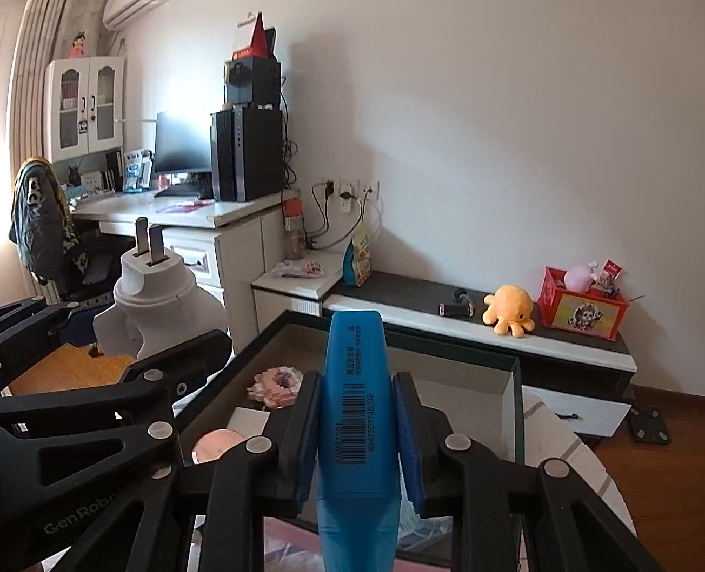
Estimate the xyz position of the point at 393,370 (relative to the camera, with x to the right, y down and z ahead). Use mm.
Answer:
(48, 99, 378)

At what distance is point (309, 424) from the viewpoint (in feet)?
0.270

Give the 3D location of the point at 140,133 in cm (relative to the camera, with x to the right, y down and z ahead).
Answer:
(-139.2, -102.3, 170.4)

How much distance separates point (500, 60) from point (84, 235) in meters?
2.069

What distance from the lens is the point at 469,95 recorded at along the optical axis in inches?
41.51

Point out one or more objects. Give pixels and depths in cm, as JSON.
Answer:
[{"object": "blue highlighter", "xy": [355, 448], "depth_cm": 8.5}]

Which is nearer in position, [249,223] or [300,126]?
[249,223]

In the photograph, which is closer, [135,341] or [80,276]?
[135,341]

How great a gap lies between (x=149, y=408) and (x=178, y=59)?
83.16 inches

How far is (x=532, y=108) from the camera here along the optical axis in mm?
982

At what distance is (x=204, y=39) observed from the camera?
1306mm

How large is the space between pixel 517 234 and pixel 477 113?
491 millimetres

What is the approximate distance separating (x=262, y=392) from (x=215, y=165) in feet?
3.611

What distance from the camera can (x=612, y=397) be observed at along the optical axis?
0.870 meters

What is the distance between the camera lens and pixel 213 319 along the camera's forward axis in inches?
6.82

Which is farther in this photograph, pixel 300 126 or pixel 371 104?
pixel 300 126

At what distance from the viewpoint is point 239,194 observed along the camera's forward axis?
1.187 m

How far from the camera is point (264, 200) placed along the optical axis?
1.251 m
